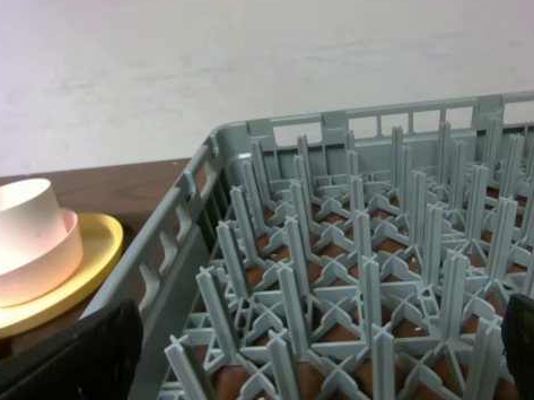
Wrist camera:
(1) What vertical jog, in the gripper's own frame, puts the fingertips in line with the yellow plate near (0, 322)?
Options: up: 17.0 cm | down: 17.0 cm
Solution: down: 17.0 cm
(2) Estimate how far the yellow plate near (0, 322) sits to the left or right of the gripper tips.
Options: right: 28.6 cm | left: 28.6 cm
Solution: left: 28.6 cm
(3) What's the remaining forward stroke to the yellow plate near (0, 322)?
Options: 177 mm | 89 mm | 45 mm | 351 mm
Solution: 177 mm
